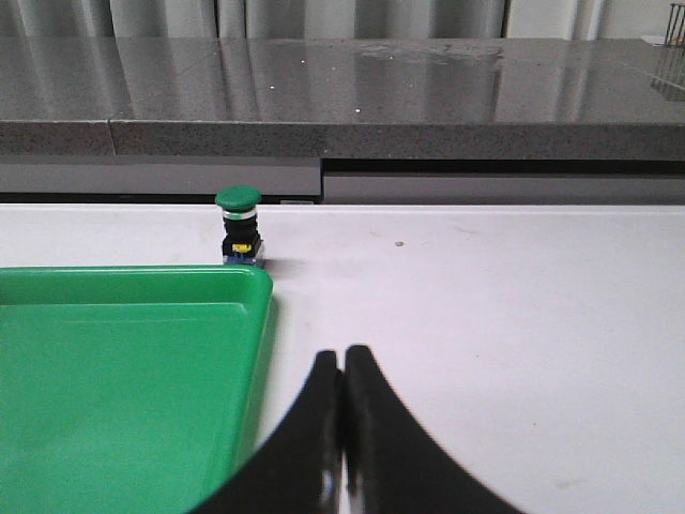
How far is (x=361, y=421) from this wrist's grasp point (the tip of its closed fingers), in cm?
3.3

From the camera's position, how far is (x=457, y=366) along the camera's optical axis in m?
0.373

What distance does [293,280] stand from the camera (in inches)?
18.51

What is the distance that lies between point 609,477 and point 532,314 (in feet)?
0.494

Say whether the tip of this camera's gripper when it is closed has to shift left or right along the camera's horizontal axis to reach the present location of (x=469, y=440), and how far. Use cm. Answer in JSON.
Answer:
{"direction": "right", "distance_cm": 7.5}

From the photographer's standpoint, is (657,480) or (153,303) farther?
(153,303)

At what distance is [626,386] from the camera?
35.7 centimetres

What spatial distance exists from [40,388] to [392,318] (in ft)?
0.830

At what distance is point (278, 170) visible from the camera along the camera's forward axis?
0.601 m

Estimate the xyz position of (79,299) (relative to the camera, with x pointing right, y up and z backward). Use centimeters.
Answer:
(-21.2, -4.5, -43.4)

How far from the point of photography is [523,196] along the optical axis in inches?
24.00

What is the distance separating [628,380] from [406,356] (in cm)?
15.0

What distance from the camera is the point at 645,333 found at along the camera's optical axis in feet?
1.330

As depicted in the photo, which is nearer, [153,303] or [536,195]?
[153,303]

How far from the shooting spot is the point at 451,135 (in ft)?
1.837

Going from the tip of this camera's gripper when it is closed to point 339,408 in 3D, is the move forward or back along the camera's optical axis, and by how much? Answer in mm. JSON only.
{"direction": "back", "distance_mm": 28}

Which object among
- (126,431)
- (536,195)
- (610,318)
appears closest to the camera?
(126,431)

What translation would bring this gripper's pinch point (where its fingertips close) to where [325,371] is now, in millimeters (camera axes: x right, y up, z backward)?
(-6, 8, 17)

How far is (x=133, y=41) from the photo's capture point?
1030 mm

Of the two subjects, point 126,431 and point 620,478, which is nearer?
point 620,478

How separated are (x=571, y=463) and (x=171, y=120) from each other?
18.93 inches

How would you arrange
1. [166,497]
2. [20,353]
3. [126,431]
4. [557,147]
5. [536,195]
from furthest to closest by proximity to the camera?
[536,195]
[557,147]
[20,353]
[126,431]
[166,497]

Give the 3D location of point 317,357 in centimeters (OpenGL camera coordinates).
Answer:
(-0.4, -2.3, -10.8)

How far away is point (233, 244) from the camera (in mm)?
455

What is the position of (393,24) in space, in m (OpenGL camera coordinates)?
(0.120, 0.486, -1.170)

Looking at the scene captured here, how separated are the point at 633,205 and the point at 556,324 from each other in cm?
27.5

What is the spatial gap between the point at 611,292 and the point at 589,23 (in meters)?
0.849
